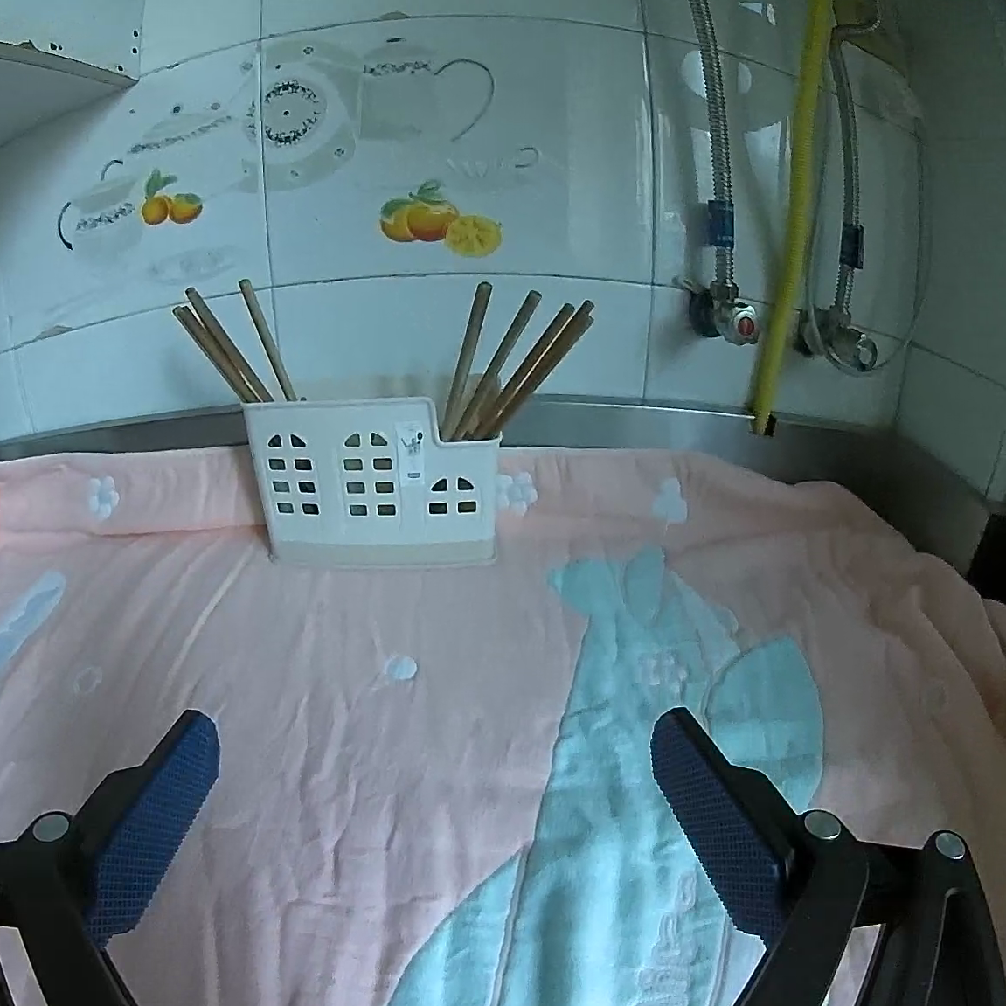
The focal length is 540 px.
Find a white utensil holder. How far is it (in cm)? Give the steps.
Position in the image: (357, 480)
Edge pixels: (258, 482), (495, 480)
Apparent span = √((495 - 258)² + (482 - 480)²) = 237 px
Physical span ≈ 18.7 cm
Depth = focal length × physical span / apparent span = 540 × 18.7 / 237 = 42.6 cm
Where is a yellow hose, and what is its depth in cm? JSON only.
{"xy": [789, 263], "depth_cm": 33.8}
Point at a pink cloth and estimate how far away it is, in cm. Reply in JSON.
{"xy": [367, 795], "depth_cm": 26.1}
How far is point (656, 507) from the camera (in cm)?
46.2
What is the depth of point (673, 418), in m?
0.431
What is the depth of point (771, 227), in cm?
34.0
